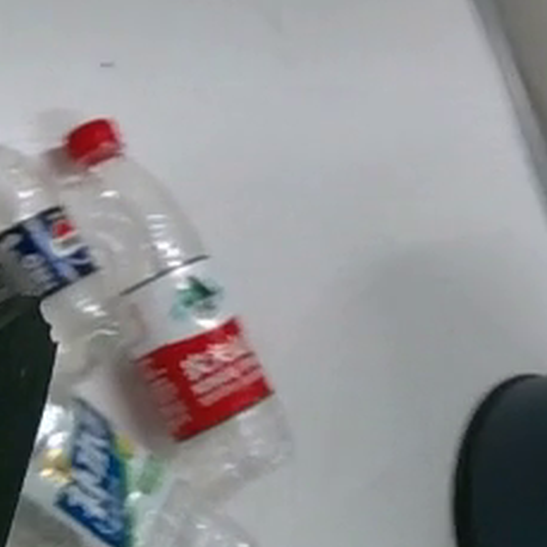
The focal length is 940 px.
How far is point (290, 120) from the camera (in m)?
0.699
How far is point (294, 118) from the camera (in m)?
0.702
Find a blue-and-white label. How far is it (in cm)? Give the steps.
Position in the image: (32, 259)
Edges: (14, 225), (49, 295)
Size in the image = √((49 − 14)² + (295 − 225)²) = 78 px
Physical size ≈ 4.0 cm
Distance = focal length × physical size ÷ size in the image = 940 × 4.0 ÷ 78 = 48.2 cm
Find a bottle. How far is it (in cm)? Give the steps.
Position in the image: (180, 333)
Edges: (81, 125), (250, 479)
Size in the image = √((250 − 81)² + (479 − 125)²) = 392 px
Physical size ≈ 22.5 cm
Distance = focal length × physical size ÷ size in the image = 940 × 22.5 ÷ 392 = 54.0 cm
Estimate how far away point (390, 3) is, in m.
0.825
